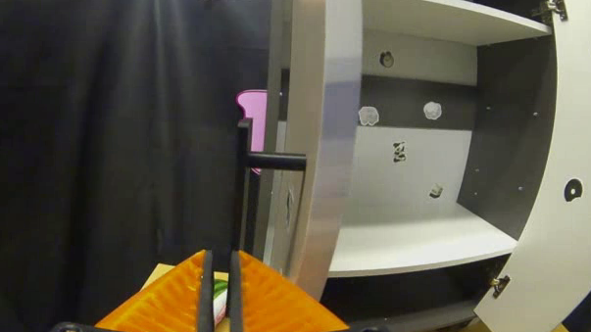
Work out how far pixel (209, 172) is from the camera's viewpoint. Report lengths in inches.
40.0
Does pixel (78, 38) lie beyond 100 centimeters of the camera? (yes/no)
No
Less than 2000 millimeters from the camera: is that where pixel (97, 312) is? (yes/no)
Yes
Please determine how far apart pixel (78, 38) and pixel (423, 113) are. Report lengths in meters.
0.825
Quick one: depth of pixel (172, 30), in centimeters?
87.7
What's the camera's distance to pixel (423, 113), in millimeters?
674
